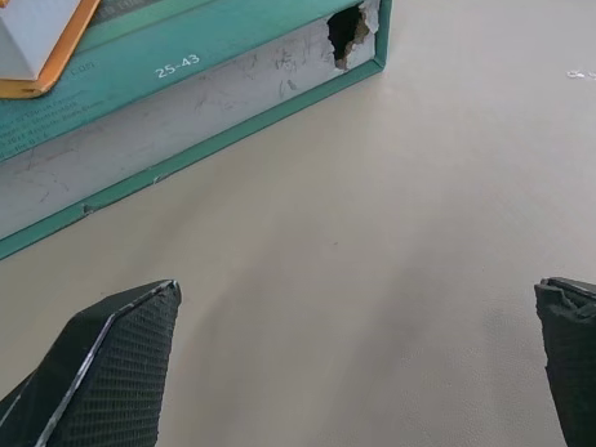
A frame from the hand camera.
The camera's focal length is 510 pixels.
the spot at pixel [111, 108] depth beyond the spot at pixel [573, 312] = 6.4 centimeters
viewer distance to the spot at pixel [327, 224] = 15.1 centimeters
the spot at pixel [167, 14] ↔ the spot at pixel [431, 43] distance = 9.9 centimeters
